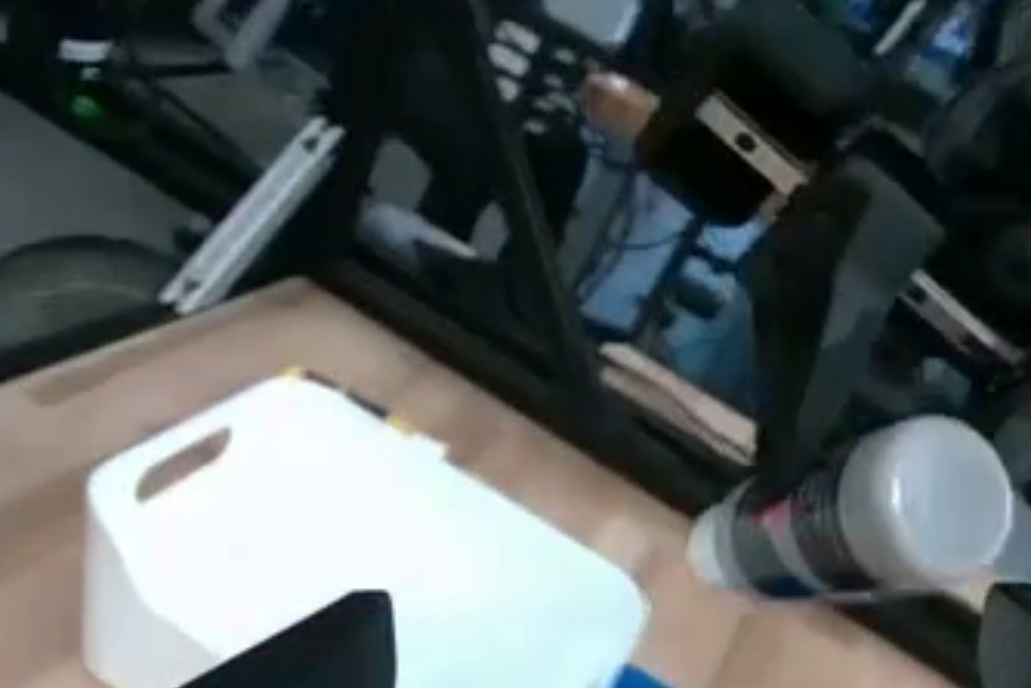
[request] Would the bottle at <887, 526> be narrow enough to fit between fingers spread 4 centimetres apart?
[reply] yes
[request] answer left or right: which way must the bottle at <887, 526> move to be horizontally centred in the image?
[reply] left
